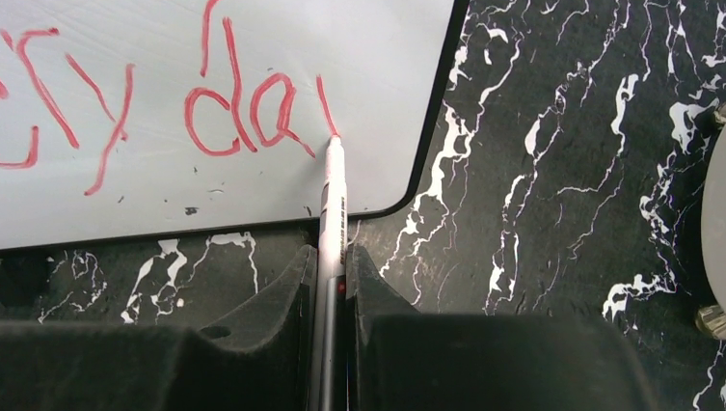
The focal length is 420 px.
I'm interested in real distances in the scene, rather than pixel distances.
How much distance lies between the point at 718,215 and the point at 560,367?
333 mm

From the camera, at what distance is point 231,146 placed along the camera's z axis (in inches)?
7.05

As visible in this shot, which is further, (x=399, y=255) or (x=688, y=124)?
(x=688, y=124)

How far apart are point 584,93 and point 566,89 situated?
0.050 feet

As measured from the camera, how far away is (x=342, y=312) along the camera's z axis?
11.9 cm

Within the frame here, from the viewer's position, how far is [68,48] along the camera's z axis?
136mm

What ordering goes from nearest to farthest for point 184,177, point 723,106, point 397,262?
point 184,177 → point 397,262 → point 723,106

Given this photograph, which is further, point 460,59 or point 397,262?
point 460,59

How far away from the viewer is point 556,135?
11.59 inches

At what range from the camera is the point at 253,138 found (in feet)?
0.585

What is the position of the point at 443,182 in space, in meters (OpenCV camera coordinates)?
(0.052, -0.015, 0.272)

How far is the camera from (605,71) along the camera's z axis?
0.310m

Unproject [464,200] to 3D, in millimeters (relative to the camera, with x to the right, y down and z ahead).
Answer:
(66, -3, 273)

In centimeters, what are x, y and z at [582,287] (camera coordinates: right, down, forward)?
(14.8, 5.6, 28.3)

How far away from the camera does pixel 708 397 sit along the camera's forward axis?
29.2 centimetres

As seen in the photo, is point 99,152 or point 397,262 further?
point 397,262

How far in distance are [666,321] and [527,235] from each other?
12.0 centimetres

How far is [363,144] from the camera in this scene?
19.3 centimetres

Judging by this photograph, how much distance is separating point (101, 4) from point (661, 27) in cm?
38.0

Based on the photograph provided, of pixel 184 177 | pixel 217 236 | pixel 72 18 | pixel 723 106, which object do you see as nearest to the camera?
pixel 72 18

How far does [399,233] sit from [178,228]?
0.418 ft

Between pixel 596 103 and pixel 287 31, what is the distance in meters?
0.252

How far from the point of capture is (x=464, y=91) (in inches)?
11.17
